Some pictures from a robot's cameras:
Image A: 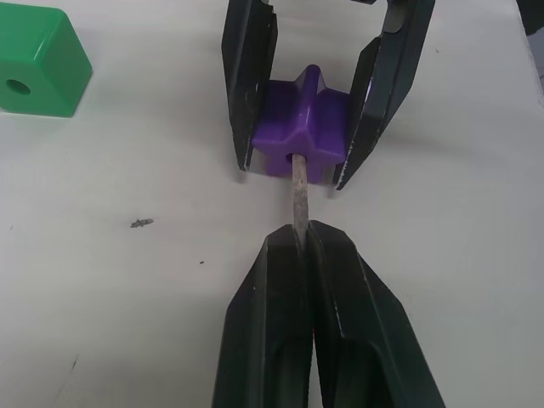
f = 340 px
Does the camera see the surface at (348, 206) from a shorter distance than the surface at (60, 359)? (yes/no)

no

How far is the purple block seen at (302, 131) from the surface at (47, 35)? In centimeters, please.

9.7 cm

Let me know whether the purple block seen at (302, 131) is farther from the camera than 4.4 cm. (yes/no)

yes

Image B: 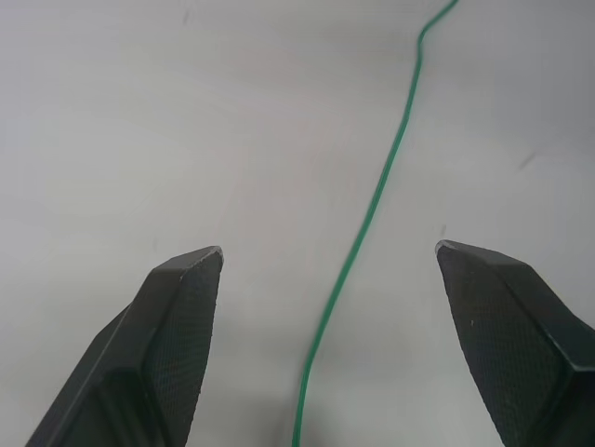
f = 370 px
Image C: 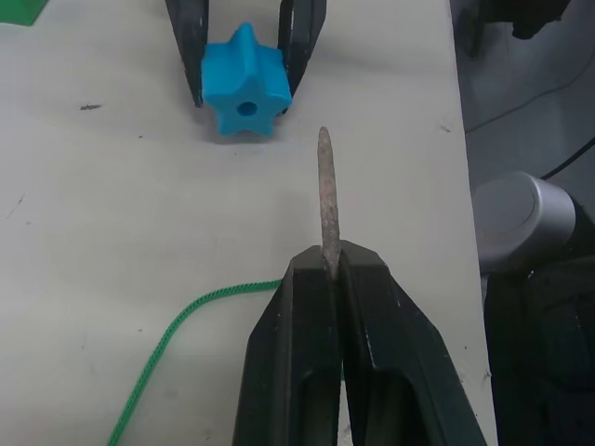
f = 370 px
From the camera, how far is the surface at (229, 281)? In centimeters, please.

12.2 cm

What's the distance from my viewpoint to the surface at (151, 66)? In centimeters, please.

16.3 cm

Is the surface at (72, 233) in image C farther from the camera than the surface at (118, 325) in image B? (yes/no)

yes

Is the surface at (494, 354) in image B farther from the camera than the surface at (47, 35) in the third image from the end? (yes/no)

no

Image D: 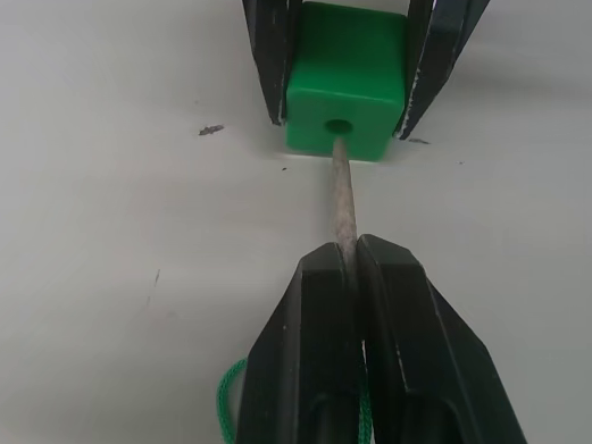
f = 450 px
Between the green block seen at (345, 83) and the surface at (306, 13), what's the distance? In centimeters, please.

2.3 cm

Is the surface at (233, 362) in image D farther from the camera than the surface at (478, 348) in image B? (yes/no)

yes

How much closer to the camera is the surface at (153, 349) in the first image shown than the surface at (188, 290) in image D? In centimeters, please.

2.0 cm

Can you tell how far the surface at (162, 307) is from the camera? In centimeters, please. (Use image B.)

6.5 cm

